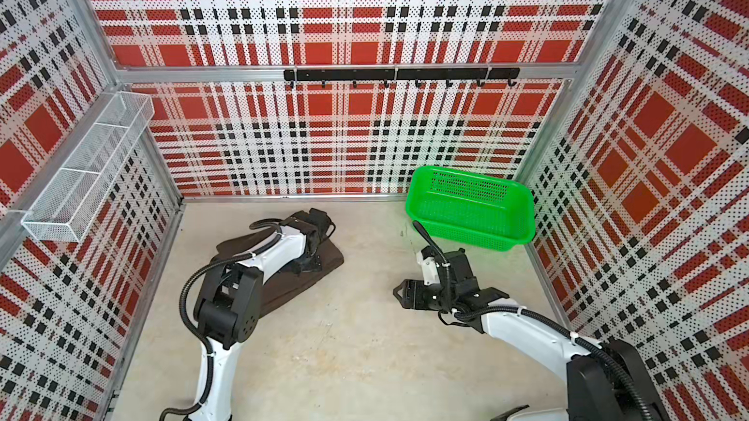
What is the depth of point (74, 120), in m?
0.801
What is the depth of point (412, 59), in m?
0.920
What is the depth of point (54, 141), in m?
0.750
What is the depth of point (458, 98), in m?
1.010
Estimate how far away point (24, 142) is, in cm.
66.7
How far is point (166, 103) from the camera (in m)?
1.011
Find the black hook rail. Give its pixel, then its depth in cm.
(353, 75), 90.8 cm
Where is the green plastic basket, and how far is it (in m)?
(486, 210), 1.195 m
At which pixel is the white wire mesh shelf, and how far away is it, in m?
(66, 209), 0.702 m
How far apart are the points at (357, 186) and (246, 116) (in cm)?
45.8
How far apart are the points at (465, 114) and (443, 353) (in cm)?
68.1
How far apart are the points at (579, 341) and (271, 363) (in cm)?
65.0
